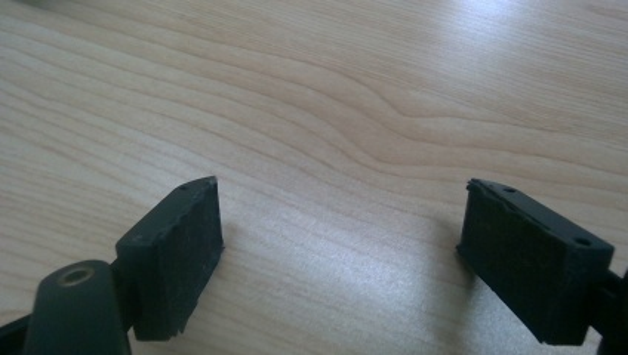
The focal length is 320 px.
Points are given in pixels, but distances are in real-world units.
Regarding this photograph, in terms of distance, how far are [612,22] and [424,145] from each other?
13.0 cm

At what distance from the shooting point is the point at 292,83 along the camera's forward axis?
0.137 metres

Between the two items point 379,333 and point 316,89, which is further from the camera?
point 316,89

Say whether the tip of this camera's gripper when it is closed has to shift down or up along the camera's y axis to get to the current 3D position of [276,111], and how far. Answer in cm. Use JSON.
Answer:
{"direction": "up", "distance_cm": 3.3}

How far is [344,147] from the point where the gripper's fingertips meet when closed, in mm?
20

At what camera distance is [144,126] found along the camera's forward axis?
0.125 metres

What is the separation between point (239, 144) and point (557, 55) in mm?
150

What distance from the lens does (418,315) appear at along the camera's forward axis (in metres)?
0.093

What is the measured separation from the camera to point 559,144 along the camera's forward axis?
0.123m

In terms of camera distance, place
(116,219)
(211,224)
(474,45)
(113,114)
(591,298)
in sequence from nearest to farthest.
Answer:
(591,298), (211,224), (116,219), (113,114), (474,45)

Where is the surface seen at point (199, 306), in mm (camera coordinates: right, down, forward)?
(-33, 38, 94)

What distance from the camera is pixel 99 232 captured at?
0.341 ft

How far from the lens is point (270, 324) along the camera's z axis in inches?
3.60

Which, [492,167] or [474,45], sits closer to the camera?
[492,167]

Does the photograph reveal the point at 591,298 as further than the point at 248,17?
No

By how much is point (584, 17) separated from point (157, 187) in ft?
0.706

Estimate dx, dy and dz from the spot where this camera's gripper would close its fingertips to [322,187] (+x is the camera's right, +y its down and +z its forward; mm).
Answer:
(-6, -3, 1)

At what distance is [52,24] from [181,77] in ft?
0.254

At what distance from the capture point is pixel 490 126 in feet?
0.417

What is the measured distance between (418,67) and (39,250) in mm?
157

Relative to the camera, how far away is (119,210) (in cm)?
10.8

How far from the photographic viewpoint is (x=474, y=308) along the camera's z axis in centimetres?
9.4

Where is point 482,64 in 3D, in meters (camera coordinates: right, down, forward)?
(0.076, -0.051, 0.144)

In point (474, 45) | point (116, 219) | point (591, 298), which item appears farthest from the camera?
point (474, 45)

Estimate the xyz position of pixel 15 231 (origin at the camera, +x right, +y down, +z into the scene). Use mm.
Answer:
(-97, 18, 104)

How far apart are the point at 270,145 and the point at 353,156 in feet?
0.103

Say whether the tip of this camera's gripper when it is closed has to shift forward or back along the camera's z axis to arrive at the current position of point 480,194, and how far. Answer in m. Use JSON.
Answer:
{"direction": "back", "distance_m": 0.032}
